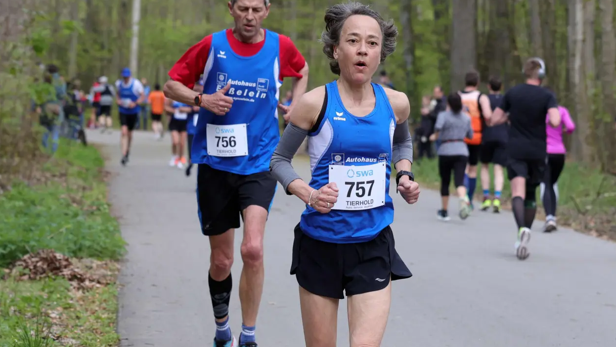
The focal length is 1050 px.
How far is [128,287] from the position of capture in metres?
9.03

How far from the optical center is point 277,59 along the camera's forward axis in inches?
246

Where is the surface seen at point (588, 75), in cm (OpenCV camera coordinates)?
(638, -222, 2386)

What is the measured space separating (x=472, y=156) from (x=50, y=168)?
279 inches

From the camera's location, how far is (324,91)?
4.52m

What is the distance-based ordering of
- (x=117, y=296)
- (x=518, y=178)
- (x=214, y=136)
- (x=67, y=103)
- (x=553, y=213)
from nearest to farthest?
(x=214, y=136) → (x=117, y=296) → (x=518, y=178) → (x=553, y=213) → (x=67, y=103)

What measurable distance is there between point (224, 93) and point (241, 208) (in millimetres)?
668

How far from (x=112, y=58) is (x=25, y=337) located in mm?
57827

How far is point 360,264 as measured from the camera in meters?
4.48

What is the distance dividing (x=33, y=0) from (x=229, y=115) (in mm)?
10142

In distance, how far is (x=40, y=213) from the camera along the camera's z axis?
11.3 m

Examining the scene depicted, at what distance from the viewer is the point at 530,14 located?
28.0 metres

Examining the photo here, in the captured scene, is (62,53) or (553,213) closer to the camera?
(553,213)

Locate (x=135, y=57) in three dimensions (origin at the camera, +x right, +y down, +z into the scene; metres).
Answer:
(-9.14, -6.17, 55.69)

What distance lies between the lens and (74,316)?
766cm

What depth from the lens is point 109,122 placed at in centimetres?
4316

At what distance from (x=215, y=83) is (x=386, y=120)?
1.89 meters

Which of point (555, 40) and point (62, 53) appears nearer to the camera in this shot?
point (555, 40)

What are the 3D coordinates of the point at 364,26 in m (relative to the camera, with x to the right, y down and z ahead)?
(0.24, -0.62, 4.45)

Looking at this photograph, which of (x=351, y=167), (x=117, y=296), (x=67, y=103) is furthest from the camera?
(x=67, y=103)

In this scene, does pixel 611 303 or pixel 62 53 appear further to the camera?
pixel 62 53

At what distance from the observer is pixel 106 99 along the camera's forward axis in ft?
123

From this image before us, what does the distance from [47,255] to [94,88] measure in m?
32.4
